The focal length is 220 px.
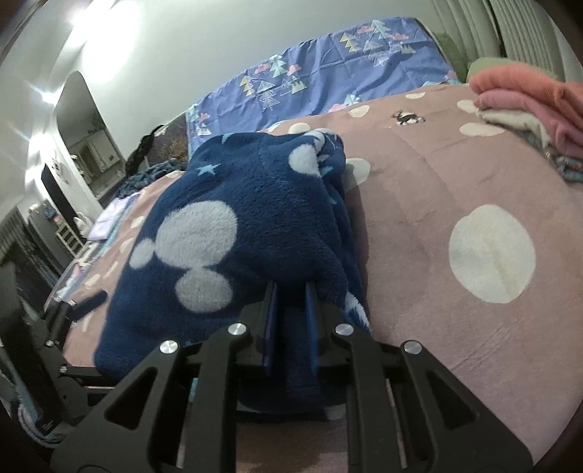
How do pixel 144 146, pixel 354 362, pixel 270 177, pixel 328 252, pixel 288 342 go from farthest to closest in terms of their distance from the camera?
pixel 144 146
pixel 270 177
pixel 328 252
pixel 288 342
pixel 354 362

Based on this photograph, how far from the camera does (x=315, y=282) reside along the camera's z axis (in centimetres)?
11.5

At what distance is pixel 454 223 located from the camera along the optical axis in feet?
0.435

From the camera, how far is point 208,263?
0.399 ft

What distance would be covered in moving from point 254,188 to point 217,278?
0.060m

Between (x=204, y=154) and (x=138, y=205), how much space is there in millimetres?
808

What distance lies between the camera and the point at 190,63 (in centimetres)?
107.5

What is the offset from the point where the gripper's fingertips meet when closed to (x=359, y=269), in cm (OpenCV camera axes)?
(4.6, -0.8, 2.1)

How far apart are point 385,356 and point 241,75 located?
1.341 meters

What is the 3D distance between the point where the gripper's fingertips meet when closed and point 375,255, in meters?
0.065

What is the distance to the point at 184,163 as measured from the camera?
1219 millimetres

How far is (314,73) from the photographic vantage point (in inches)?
35.44

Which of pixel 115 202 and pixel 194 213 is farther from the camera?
pixel 115 202

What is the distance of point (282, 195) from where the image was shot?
0.433ft

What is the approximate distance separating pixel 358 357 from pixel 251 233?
3.42 inches

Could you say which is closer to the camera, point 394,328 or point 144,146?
point 394,328

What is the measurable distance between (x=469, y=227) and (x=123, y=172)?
4460 mm

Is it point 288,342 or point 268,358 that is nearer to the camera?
point 268,358

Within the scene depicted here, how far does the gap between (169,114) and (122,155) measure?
0.819 meters

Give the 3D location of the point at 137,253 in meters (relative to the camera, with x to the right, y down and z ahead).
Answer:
(-0.115, 0.018, 0.138)

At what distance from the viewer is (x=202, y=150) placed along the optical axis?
0.804ft

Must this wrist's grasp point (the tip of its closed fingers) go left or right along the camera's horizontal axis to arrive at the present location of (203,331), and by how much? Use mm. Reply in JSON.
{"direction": "left", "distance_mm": 49}

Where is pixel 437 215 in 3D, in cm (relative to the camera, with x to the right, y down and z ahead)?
(11.0, -1.1, 14.6)

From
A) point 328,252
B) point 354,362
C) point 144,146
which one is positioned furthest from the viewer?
point 144,146

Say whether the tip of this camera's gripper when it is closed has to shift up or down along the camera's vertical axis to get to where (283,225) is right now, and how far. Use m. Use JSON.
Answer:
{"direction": "up", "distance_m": 0.039}

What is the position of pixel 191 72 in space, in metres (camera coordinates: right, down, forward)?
(-0.673, -1.044, 1.113)

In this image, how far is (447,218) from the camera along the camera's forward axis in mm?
138
